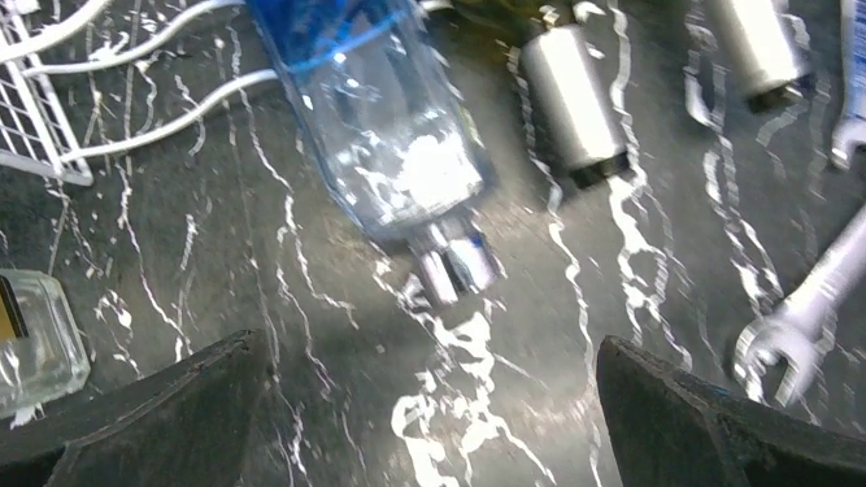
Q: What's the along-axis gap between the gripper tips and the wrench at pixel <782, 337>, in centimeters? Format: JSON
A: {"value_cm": 9}
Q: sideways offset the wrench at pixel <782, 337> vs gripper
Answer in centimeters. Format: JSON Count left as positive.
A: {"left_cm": -19}
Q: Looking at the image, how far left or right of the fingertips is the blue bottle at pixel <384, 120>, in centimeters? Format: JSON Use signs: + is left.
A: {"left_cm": 2}
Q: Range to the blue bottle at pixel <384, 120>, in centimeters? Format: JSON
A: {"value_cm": 22}
